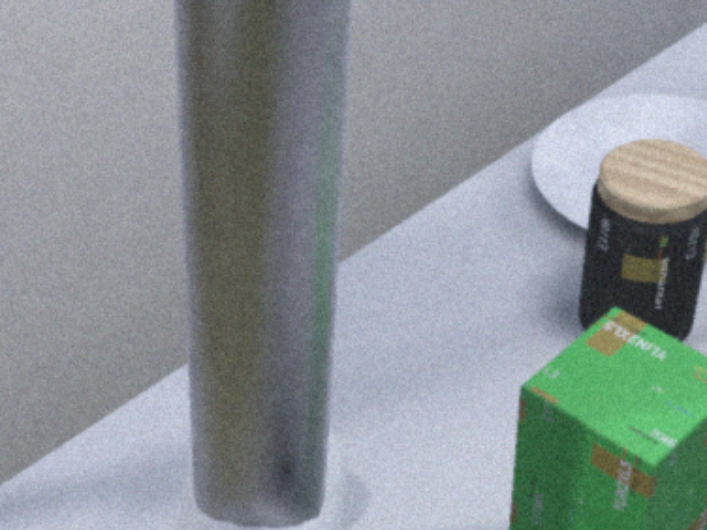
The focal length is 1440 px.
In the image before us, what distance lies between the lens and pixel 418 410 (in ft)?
2.932

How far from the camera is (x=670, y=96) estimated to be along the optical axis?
3.635 ft

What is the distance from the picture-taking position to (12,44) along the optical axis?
3.817 ft

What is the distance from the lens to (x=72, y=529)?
2.714ft

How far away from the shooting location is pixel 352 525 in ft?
2.711

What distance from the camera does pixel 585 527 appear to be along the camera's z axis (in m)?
0.672
